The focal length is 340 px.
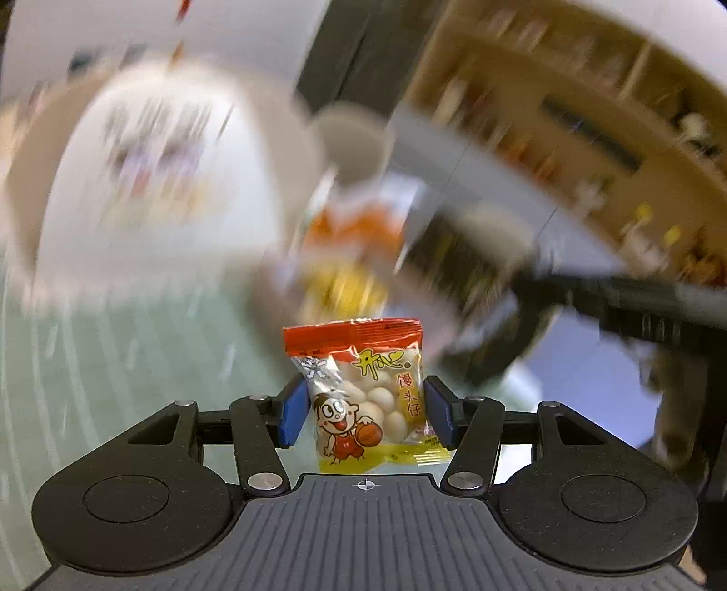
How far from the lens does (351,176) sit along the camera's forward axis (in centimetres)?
109.7

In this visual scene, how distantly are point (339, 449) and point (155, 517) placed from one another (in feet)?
0.299

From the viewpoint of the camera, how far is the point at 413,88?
127.7cm

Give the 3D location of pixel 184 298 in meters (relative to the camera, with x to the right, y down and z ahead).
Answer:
(-0.220, -0.004, 0.376)

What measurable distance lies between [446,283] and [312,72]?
177.7 centimetres

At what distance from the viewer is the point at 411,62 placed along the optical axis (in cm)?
125.8

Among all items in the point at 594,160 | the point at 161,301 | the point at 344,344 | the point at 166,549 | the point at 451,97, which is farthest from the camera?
the point at 451,97

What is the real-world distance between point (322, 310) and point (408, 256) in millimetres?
191

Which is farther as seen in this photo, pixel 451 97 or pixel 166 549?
pixel 451 97

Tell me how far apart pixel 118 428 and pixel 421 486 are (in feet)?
1.005

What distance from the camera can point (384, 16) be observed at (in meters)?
1.250

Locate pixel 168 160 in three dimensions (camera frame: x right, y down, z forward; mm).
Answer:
(-246, -177, 349)

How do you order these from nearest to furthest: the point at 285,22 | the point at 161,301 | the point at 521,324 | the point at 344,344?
the point at 344,344 < the point at 161,301 < the point at 521,324 < the point at 285,22

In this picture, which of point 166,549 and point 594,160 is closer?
point 166,549

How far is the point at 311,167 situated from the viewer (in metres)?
0.703

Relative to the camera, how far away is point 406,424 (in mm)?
134

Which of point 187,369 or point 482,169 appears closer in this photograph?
point 187,369

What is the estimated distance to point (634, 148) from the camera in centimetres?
87.5

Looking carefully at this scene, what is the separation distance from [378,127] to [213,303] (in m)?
0.922

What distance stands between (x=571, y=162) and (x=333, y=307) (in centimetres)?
120.7

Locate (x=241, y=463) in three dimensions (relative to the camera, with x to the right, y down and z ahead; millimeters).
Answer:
(-27, 36, 66)

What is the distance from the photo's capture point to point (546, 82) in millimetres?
1043

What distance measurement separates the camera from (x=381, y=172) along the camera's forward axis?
1061mm
